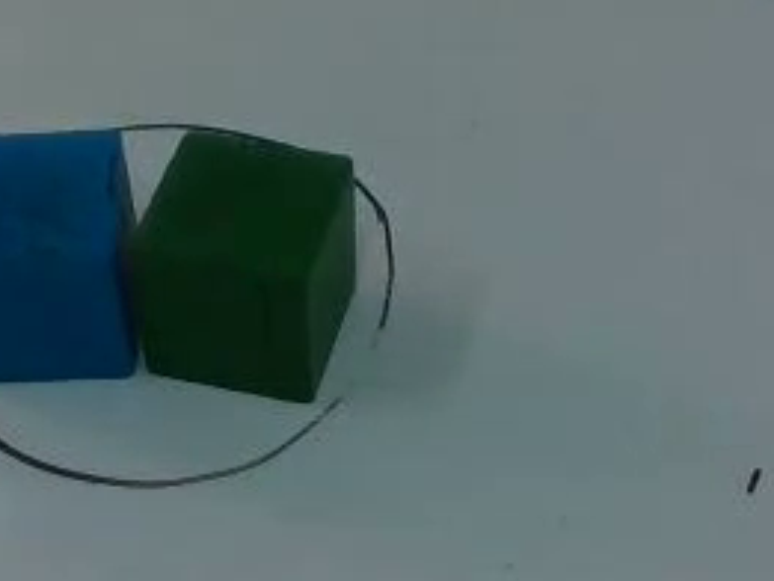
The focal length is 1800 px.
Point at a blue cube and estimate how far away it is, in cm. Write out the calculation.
Location: (34, 211)
Edges: (28, 135), (34, 381)
Size in pixels = √((34 - 28)² + (381 - 135)²) = 246 px
Physical size ≈ 6.7 cm
Depth = focal length · physical size / size in pixels = 1800 · 6.7 / 246 = 49.0 cm
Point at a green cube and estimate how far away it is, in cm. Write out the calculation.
Location: (244, 235)
Edges: (219, 383), (266, 142)
Size in pixels = √((266 - 219)² + (383 - 142)²) = 246 px
Physical size ≈ 6.6 cm
Depth = focal length · physical size / size in pixels = 1800 · 6.6 / 246 = 48.3 cm
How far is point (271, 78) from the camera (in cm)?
59.0
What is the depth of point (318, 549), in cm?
46.5
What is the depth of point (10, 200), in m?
0.480
